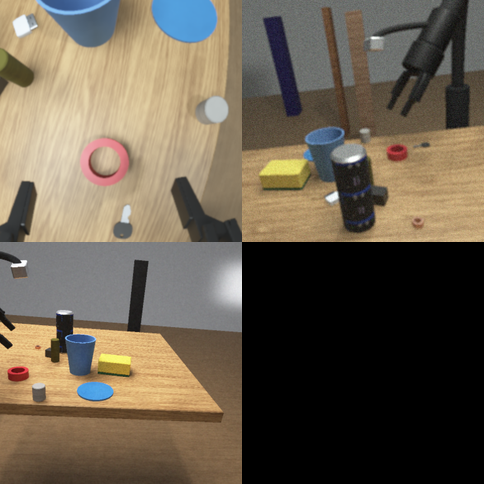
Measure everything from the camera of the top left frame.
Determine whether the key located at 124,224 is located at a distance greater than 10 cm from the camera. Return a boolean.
True
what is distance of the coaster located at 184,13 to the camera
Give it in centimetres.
24.6 cm
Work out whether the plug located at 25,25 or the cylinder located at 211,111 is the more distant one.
The plug
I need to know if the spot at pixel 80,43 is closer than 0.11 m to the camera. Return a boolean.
False
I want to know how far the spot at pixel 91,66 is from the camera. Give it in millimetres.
246 mm
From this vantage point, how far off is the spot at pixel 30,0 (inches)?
10.0 in
